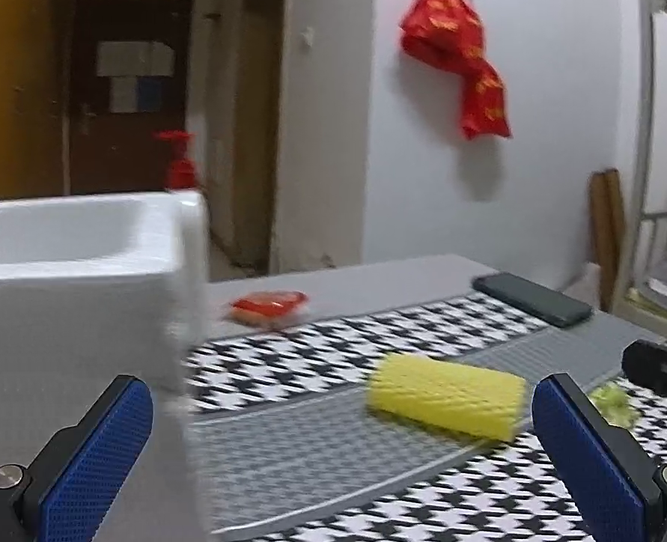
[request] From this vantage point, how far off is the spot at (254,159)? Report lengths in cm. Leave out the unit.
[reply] 282.6
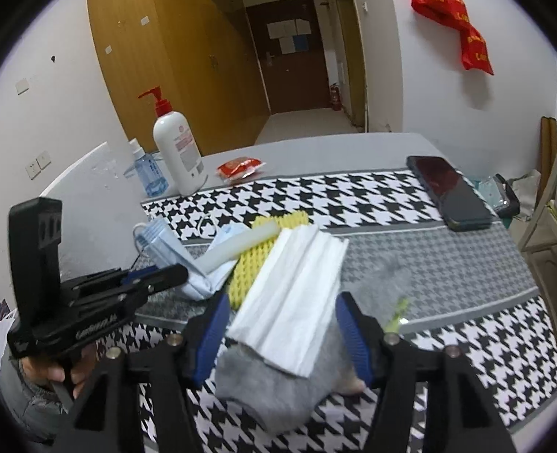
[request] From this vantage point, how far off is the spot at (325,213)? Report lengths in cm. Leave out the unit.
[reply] 26.1
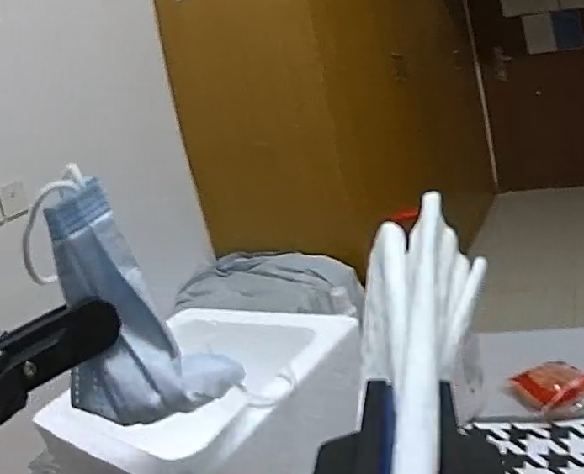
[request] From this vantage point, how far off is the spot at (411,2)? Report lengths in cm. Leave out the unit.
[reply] 224.4
